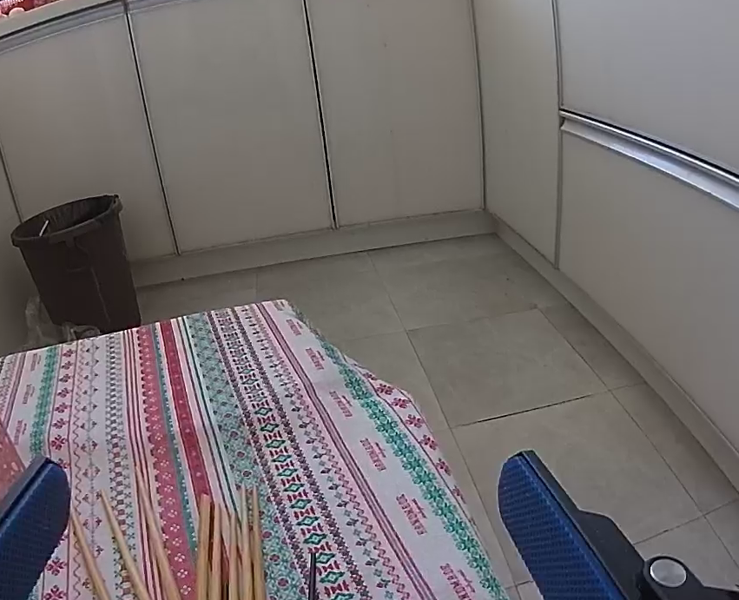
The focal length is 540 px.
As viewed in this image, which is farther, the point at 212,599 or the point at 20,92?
the point at 20,92

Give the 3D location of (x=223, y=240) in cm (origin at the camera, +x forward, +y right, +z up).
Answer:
(131.3, -36.6, 15.1)

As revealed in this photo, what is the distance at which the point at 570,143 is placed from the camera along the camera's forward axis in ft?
3.021

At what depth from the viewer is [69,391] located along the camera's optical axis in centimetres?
50.2

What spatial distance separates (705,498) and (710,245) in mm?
350

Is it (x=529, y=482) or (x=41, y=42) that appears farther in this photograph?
(x=41, y=42)

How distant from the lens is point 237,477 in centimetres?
40.2

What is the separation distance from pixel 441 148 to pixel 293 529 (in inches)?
44.26

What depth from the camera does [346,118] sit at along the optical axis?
1.230 m

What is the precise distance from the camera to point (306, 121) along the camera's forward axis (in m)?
1.214

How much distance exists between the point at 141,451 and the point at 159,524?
0.089m

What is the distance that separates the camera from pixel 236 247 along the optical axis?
52.36 inches

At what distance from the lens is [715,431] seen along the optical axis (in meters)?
0.633

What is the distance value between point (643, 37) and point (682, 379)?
0.498 metres

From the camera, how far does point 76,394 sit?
49.5cm

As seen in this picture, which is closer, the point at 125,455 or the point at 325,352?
the point at 125,455

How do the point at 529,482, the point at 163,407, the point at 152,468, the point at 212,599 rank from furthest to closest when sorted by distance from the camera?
the point at 163,407 > the point at 152,468 > the point at 212,599 > the point at 529,482

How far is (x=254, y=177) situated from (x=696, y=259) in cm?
98.0

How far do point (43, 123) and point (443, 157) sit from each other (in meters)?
0.998

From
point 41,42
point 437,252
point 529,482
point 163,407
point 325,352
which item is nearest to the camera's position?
point 529,482

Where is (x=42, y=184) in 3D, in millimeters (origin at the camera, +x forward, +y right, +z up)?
(1134, -805, 299)

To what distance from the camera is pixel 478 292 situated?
120.4 centimetres

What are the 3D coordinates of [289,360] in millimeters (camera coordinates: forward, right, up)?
(534, -80, -61)
